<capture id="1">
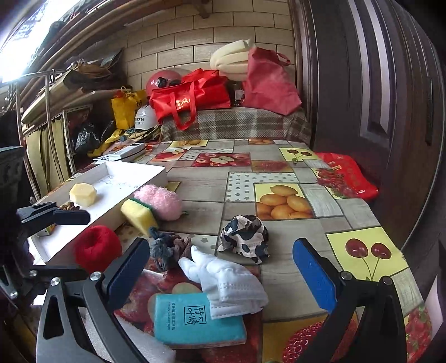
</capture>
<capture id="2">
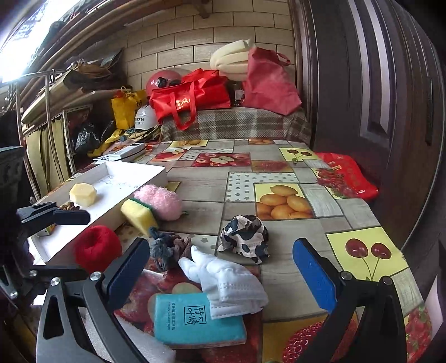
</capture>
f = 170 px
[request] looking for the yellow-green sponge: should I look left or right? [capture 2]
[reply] left
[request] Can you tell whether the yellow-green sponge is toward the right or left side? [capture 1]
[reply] left
